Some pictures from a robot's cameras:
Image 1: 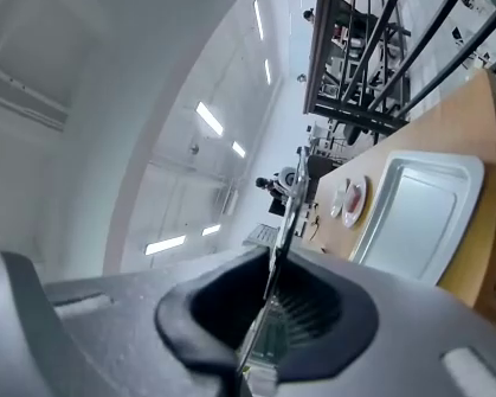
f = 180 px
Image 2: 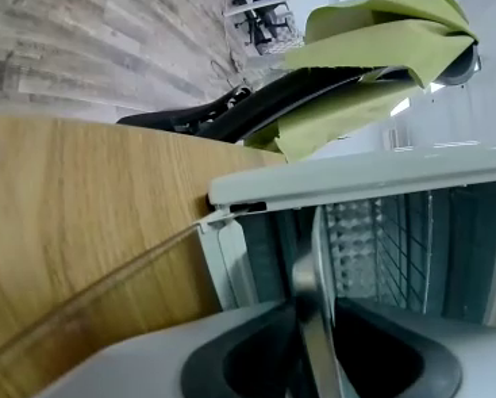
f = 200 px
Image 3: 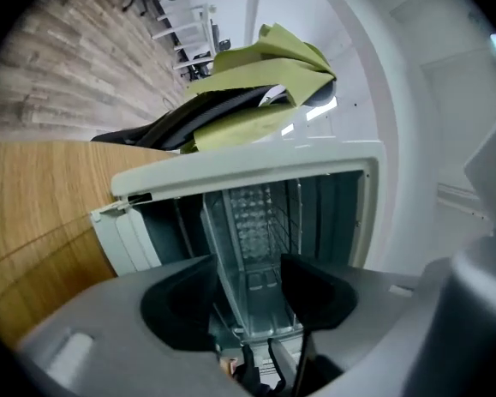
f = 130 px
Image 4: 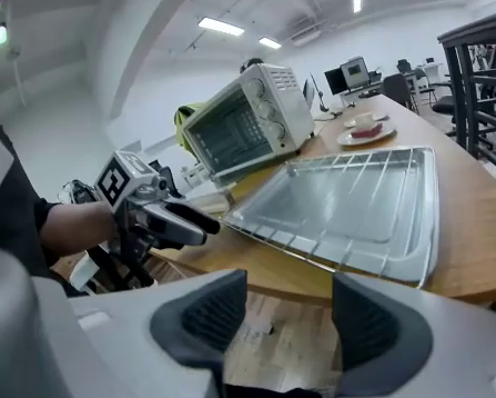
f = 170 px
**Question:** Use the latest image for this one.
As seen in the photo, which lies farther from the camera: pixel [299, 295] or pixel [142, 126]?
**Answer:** Pixel [142, 126]

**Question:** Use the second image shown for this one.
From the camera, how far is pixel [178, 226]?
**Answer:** About 15.1 centimetres

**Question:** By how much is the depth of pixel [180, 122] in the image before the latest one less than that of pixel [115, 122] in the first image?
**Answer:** 117.4 centimetres

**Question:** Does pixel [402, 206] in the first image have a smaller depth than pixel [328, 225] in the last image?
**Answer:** Nope

